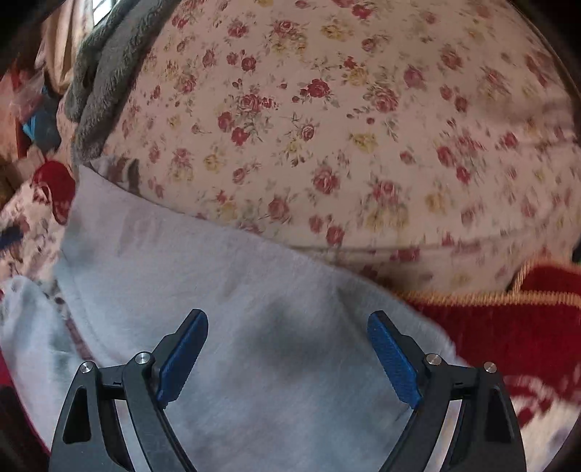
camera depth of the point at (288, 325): 18.3 centimeters
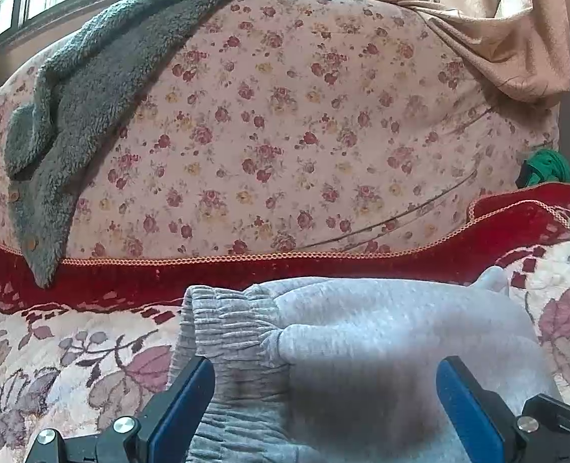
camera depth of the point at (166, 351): 32.7 centimeters
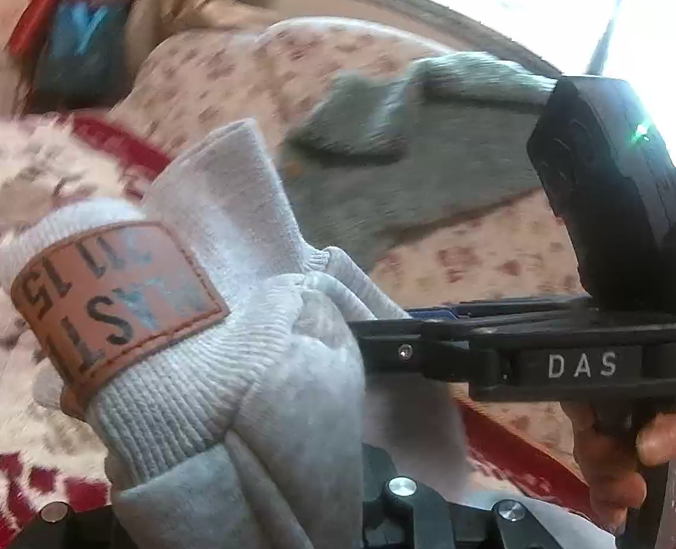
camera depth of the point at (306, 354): 7.1 centimeters
